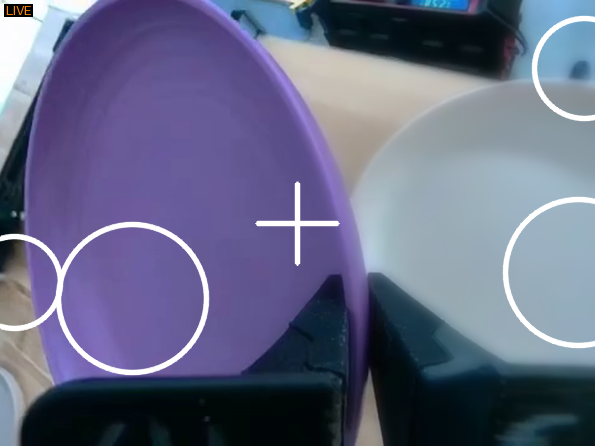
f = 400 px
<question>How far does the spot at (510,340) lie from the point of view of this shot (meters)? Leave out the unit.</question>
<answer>0.238</answer>
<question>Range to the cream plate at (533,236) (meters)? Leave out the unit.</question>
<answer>0.245</answer>
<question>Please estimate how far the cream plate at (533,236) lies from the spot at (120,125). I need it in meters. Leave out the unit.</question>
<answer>0.239</answer>
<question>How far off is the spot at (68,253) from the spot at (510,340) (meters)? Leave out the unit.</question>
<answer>0.249</answer>
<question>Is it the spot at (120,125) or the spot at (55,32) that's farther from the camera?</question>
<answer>spot at (55,32)</answer>
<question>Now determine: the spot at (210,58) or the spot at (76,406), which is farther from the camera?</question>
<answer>spot at (210,58)</answer>
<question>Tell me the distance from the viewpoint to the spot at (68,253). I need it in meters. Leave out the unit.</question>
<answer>0.195</answer>
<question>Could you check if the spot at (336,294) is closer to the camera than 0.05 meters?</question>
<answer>No.</answer>
